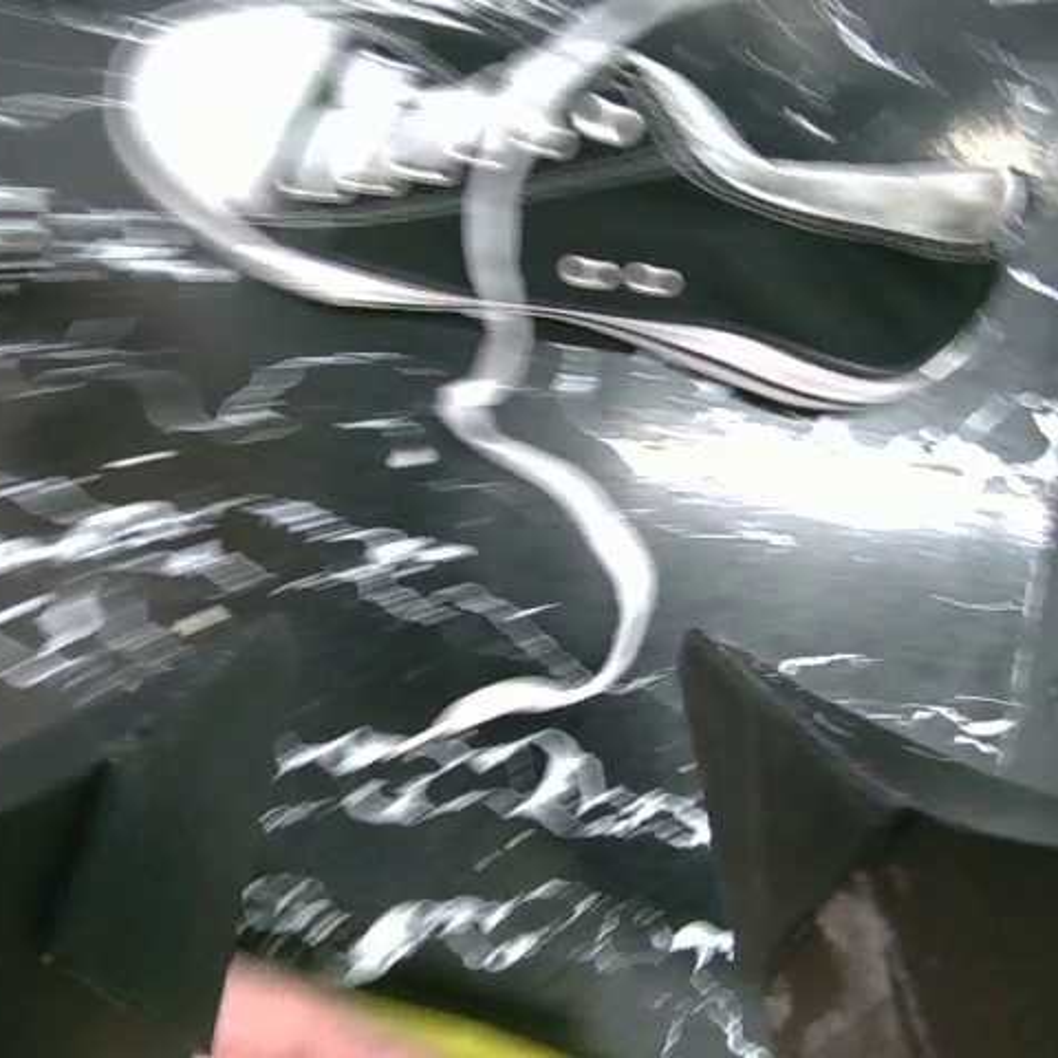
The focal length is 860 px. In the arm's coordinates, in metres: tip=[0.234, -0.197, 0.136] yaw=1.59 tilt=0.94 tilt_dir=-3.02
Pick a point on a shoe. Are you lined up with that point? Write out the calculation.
Shoe: at (311, 137)
Going straight down, the gripper lands at: (545, 626)
Offset right in the image ≈ -0.062 m
Offset up in the image ≈ 0.136 m
Image right, in the arm's axes = (cos(yaw), sin(yaw)) = (cos(1.59), sin(1.59)) = (-0.019, 1.000)
Image up, in the arm's axes = (-sin(yaw), cos(yaw)) = (-1.000, -0.019)
Move = offset right × image right + offset up × image up = -0.062 × (-0.019, 1.000) + 0.136 × (-1.000, -0.019) = (-0.135, -0.065) m
Goal = tip + move = (0.234, -0.197) + (-0.135, -0.065) = (0.099, -0.262) m
Distance to move = √((-0.135)² + (-0.065)²) = 0.150 m
Lined up (within 0.02 m)? 0.150 ≥ 0.02, so no
